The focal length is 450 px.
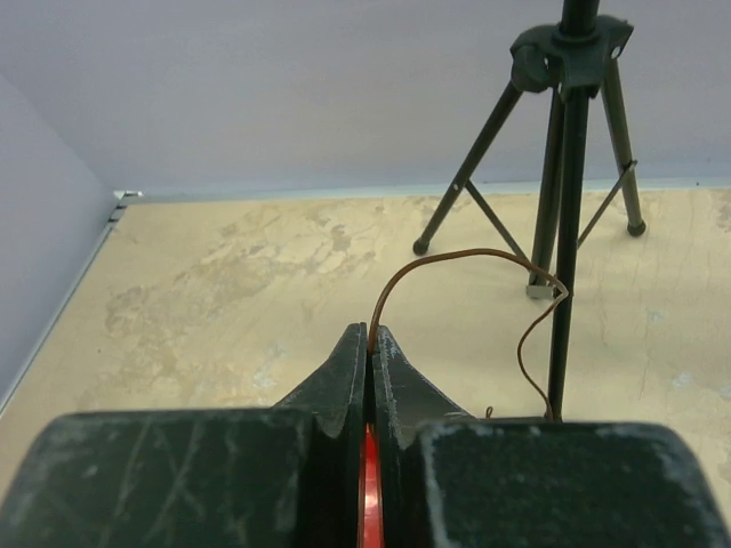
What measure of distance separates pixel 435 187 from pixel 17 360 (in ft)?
2.138

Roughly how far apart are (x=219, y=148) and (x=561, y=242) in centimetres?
53.7

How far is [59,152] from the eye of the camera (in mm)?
704

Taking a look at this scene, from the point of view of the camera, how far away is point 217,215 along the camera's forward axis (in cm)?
69.4

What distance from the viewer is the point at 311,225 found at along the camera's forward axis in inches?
25.14

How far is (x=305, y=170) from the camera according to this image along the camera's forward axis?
26.68 inches

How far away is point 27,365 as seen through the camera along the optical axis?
1.993 ft

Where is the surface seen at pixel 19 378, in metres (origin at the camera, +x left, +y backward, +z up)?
(0.479, -0.599, -0.132)

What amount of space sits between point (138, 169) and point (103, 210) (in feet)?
0.375

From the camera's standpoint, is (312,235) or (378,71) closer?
(378,71)

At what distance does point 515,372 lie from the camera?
18.20 inches

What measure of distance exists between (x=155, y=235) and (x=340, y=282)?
0.332 metres

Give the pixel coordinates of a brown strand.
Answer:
(458,254)

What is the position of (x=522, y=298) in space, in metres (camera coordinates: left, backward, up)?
(-0.167, -0.508, -0.020)

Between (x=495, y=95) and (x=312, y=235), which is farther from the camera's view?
(x=312, y=235)

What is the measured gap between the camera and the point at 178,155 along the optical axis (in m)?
0.697

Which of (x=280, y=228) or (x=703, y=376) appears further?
(x=280, y=228)

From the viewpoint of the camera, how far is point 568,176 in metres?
0.289
